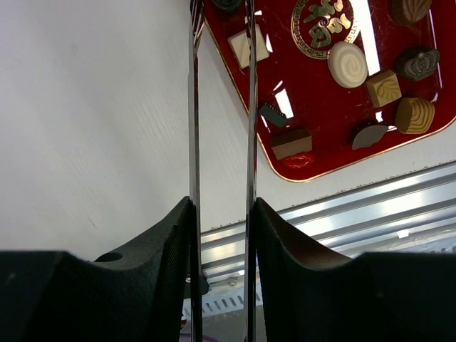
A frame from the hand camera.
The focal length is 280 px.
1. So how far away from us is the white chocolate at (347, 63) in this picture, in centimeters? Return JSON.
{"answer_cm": 21.9}
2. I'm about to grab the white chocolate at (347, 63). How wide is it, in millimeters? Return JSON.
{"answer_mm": 29}
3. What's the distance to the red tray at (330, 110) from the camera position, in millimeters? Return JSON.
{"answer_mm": 246}
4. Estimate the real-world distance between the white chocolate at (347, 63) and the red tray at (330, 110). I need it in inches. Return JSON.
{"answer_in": 1.6}
